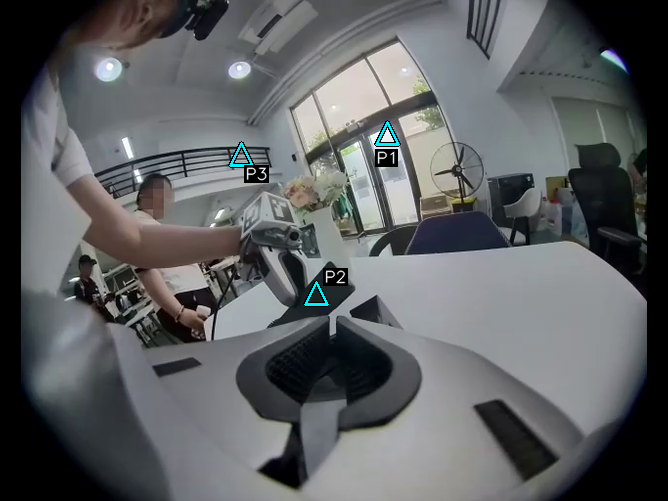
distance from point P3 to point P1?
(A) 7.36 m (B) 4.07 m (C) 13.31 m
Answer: B
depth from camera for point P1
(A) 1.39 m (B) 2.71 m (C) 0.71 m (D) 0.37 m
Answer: B
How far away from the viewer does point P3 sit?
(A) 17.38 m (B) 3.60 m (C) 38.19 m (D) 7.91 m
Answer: B
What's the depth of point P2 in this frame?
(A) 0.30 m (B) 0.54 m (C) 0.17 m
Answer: C
